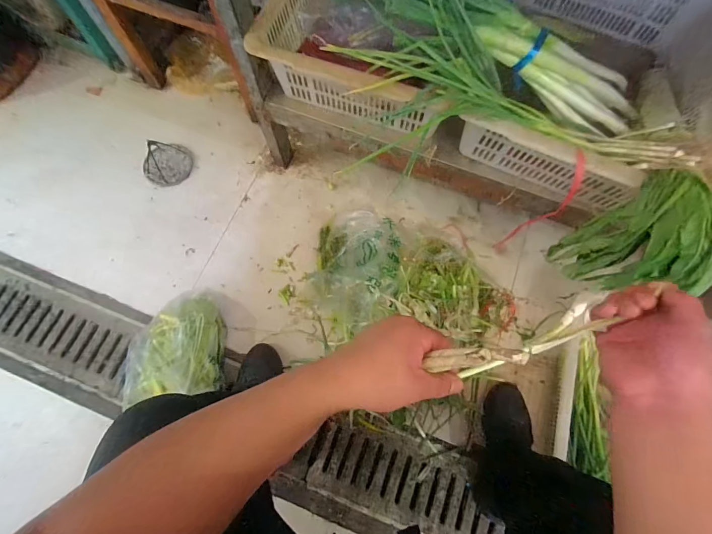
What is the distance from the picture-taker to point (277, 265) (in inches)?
36.31

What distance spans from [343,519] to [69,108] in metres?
1.51

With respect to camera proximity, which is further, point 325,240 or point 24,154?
point 24,154

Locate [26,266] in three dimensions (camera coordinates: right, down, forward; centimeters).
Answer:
(-90.5, -0.2, 93.1)

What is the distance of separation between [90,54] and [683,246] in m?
1.56

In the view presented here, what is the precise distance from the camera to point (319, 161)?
3.353 feet

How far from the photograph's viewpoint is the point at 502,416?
79.7 centimetres

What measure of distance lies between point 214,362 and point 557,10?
1172 mm

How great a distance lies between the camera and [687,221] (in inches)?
17.55

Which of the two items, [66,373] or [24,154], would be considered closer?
[66,373]

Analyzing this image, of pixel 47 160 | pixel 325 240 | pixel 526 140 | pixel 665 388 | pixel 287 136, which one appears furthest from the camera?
pixel 47 160

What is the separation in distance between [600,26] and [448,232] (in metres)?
0.59

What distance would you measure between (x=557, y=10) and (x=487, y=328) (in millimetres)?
790

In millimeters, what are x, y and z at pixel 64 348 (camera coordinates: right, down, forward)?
(-740, 207, 860)

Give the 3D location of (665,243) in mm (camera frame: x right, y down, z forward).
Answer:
(433, -34, 474)

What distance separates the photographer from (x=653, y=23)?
756mm

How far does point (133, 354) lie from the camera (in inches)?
30.36

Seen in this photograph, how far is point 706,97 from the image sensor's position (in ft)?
2.01

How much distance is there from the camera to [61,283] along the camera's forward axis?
90.9 centimetres

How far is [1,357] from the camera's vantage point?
858 mm

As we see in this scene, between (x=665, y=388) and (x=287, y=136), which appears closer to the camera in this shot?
(x=665, y=388)

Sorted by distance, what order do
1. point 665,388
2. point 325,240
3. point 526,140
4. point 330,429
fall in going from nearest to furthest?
point 665,388 → point 526,140 → point 330,429 → point 325,240

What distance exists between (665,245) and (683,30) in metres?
0.62
